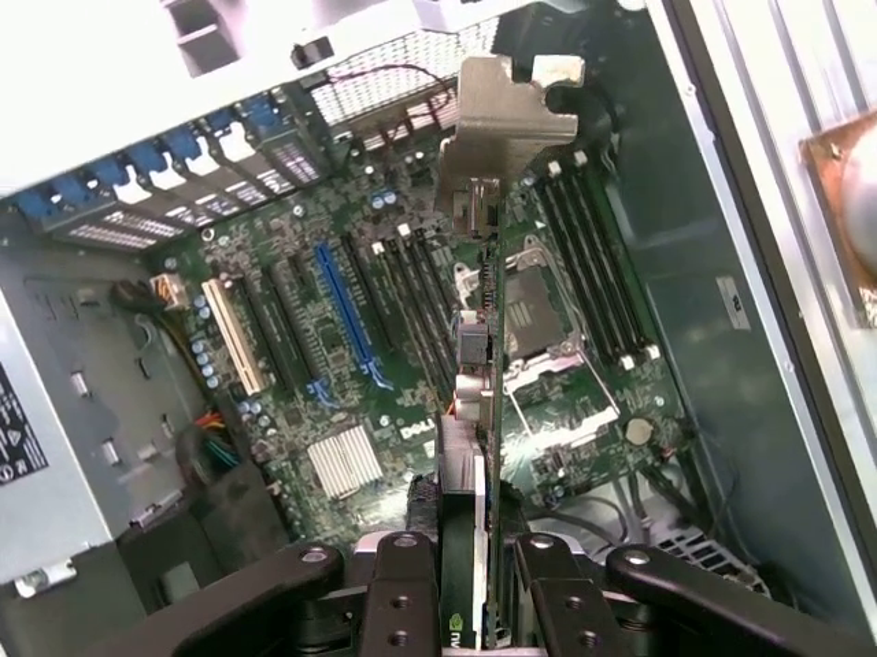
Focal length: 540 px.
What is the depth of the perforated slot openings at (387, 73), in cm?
30.7
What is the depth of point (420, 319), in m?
0.391
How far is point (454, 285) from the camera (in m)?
0.393
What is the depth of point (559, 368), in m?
0.389
